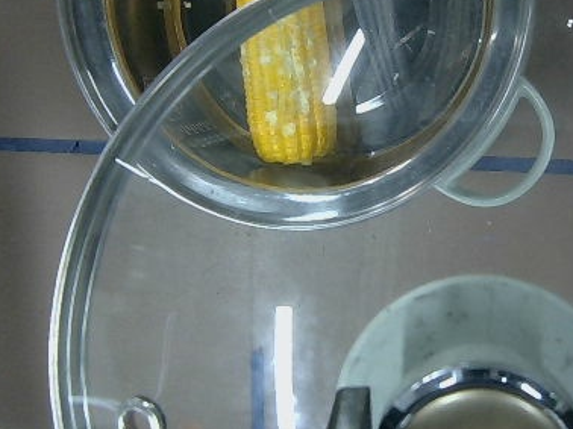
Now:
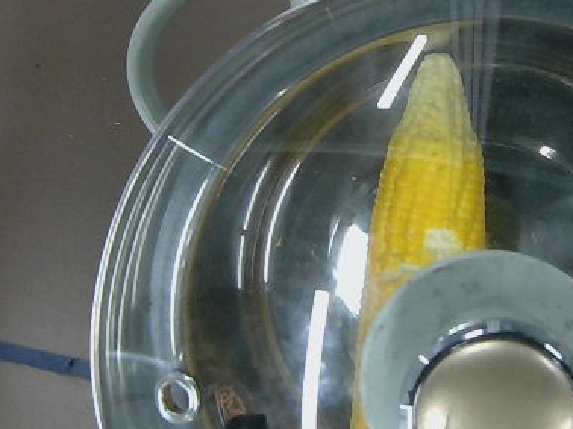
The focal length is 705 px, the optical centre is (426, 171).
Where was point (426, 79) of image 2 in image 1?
out of view
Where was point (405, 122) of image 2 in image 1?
out of view
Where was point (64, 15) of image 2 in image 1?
out of view
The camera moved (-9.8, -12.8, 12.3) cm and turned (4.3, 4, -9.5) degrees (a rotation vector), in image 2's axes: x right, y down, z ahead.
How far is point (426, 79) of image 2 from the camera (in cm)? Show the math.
Match in image 1: out of view, so can't triangulate
Estimated depth: about 27.7 cm
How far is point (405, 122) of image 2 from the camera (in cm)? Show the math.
Match in image 1: out of view, so can't triangulate
Estimated depth: about 27.6 cm
